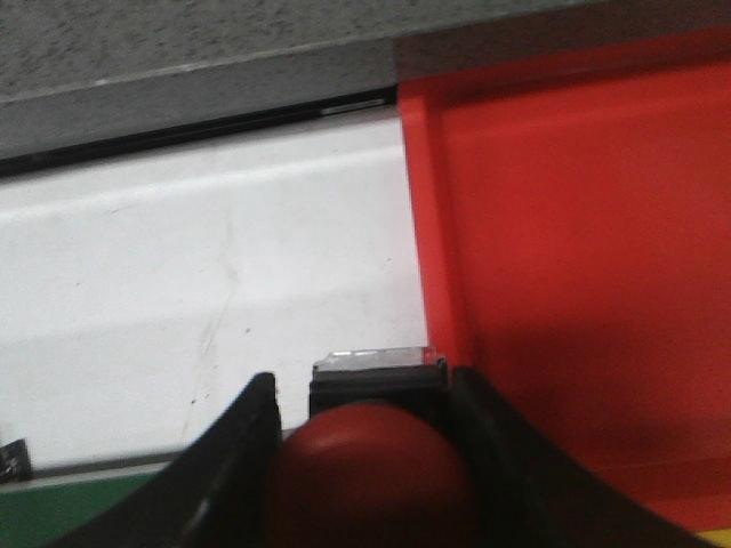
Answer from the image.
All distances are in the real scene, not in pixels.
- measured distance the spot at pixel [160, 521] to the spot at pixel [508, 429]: 5.1 centimetres
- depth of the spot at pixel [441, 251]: 28.5 centimetres
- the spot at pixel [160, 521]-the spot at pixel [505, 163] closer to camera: the spot at pixel [160, 521]
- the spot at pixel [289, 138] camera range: 34.0 centimetres
